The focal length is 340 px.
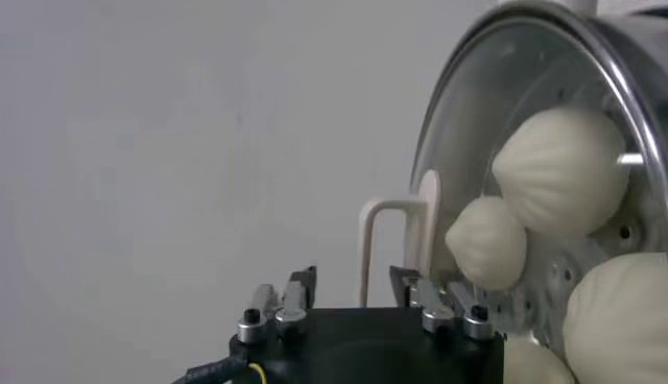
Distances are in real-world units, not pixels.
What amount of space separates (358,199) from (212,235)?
0.794ft

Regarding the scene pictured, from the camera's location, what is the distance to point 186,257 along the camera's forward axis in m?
0.55

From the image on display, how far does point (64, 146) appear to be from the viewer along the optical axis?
1.756 feet

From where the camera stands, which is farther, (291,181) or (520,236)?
(291,181)

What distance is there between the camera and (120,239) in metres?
0.55

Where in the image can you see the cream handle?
(401, 245)

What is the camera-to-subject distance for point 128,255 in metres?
0.55

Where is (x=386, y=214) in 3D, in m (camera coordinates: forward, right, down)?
(0.558, 0.080, 0.031)

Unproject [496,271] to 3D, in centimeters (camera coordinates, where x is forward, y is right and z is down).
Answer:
(27.0, 12.6, 6.0)

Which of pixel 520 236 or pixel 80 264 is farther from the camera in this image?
pixel 80 264

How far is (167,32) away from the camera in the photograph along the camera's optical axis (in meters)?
0.52

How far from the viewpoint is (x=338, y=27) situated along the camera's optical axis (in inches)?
20.70

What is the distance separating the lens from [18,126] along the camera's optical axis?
0.53 metres

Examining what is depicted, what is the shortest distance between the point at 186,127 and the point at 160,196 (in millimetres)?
117

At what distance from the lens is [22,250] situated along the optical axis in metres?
0.55

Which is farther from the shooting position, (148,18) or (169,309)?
(169,309)

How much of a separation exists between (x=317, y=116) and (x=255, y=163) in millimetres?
123

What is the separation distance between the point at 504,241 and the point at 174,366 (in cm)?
56.9
